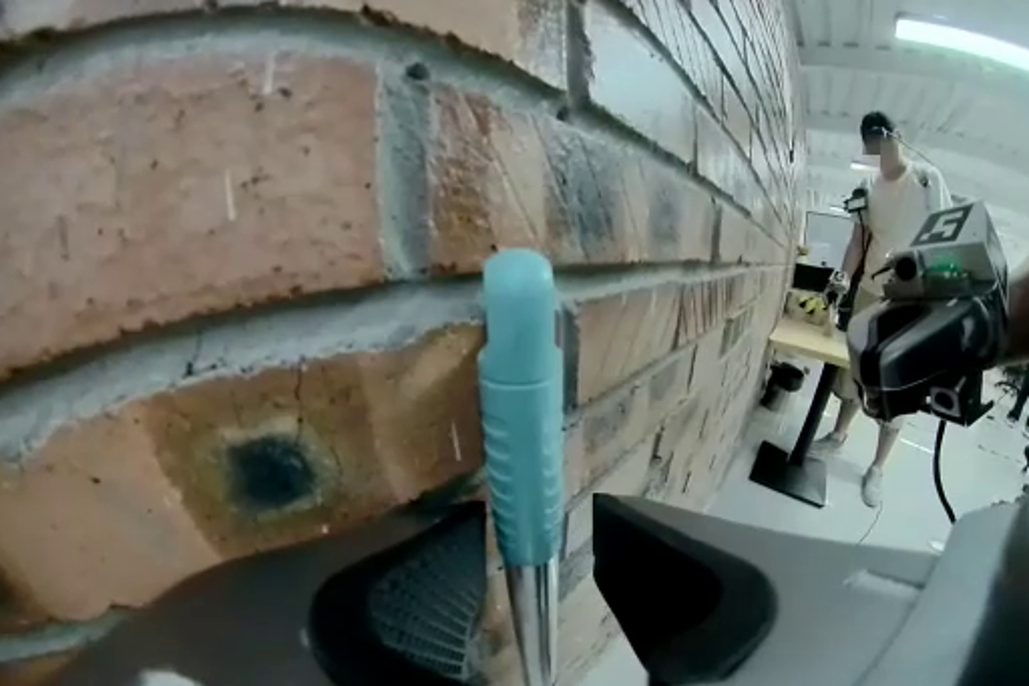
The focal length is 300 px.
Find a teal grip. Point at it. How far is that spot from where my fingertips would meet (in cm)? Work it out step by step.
Where the fingertips would meet: pixel (565, 485), depth ≈ 11.0 cm
Teal grip: pixel (519, 365), depth ≈ 8.0 cm
Forward = object depth − fingertip depth = 8.0 − 11.0 = -3.0 cm
Right of the fingertips ≈ -1.5 cm
Down from the fingertips ≈ -4.8 cm
Distance = √(forward² + right² + down²) = √((-3.0)² + (-1.5)² + (-4.8)²) = 5.9 cm
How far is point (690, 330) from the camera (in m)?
0.232
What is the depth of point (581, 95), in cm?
8.8
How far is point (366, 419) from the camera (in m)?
0.068
